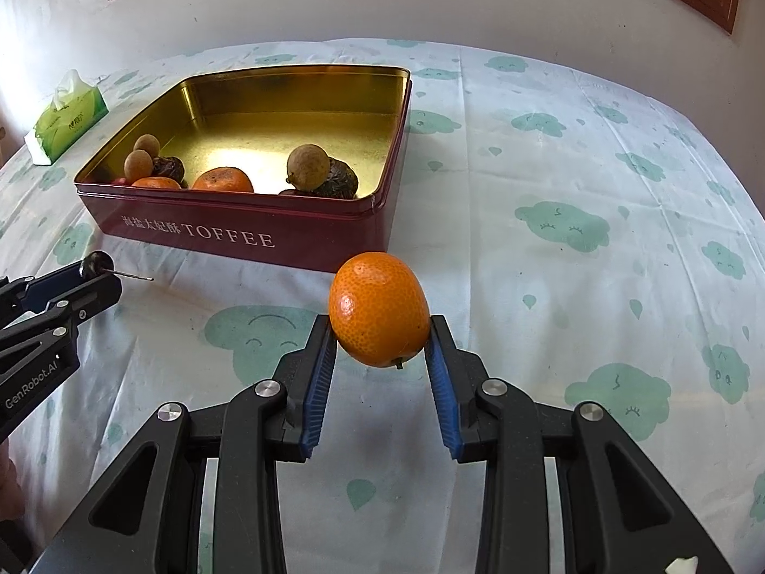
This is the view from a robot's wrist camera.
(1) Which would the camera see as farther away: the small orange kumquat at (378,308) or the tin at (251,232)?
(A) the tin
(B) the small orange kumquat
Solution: (A) the tin
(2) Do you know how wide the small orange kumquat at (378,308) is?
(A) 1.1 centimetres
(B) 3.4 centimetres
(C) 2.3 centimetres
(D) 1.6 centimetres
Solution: (B) 3.4 centimetres
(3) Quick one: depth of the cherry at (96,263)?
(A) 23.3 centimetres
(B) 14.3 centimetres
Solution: (B) 14.3 centimetres
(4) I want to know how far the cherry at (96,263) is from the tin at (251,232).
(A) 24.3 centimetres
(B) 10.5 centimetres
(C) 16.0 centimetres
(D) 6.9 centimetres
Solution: (B) 10.5 centimetres
